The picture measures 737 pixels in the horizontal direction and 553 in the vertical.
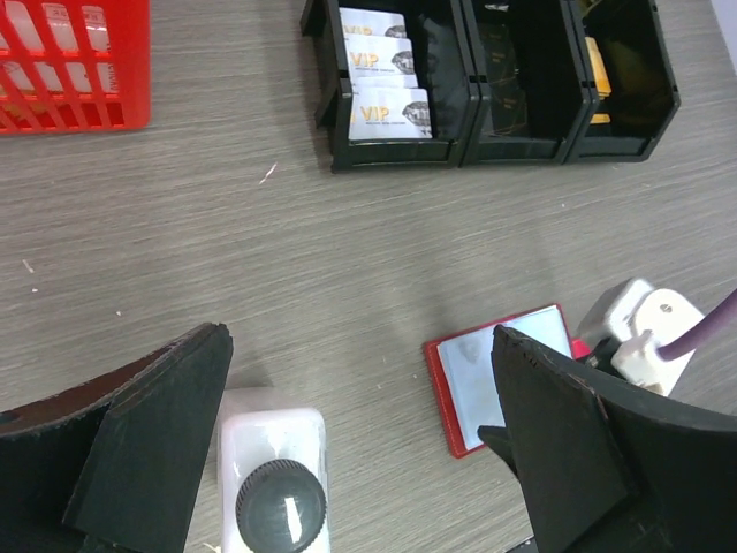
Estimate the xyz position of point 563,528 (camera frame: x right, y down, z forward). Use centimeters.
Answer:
(4.1, 5.3, 9.6)

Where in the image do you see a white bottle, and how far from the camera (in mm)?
[274, 484], 174 mm

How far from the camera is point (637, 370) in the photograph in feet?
0.69

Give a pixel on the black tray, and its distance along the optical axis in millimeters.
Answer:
(455, 69), 384 millimeters

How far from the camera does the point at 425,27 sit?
0.41 metres

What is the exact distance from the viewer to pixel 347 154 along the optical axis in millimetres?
363

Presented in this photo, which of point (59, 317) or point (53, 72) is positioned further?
point (59, 317)

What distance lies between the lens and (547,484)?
104 mm

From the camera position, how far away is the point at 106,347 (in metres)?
0.32

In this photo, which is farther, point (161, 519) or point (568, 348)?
point (568, 348)

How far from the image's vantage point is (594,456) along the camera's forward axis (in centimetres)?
8.3

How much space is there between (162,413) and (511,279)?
394 mm

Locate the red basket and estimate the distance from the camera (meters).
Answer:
[69, 69], 0.250 meters

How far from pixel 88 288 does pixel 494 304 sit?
34.1 centimetres

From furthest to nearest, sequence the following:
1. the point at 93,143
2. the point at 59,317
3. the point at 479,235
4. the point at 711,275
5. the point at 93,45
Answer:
the point at 711,275
the point at 479,235
the point at 93,143
the point at 59,317
the point at 93,45

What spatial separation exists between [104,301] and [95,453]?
29.1 centimetres

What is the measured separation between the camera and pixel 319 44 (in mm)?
402

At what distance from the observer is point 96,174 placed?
337mm

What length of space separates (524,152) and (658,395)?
381mm

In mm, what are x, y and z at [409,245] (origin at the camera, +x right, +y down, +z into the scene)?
(36, -30, 414)
